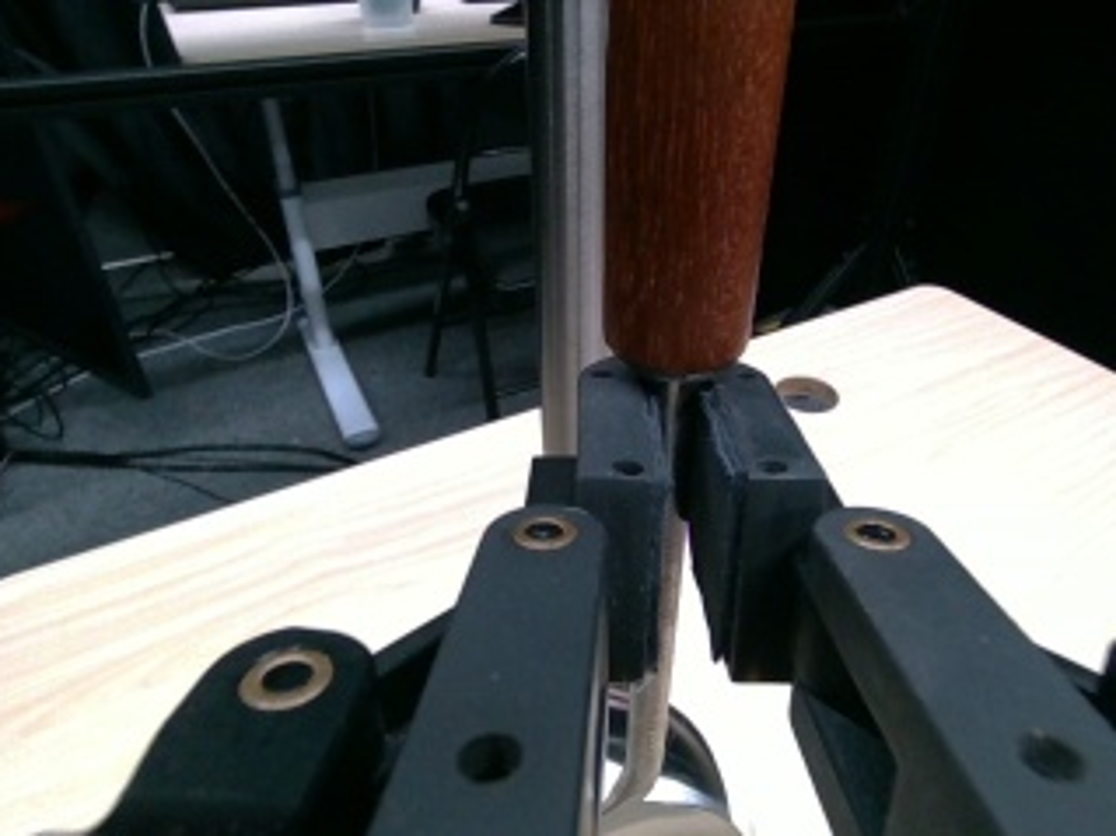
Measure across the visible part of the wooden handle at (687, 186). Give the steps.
Real size: about 2.0 cm
Edge pixels: (605, 185), (769, 187)
Size in the image = sqrt((769 - 605)^2 + (187 - 185)^2) = 164 px
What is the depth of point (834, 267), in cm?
169.2
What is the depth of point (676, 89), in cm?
8.3
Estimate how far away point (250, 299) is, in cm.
202.7
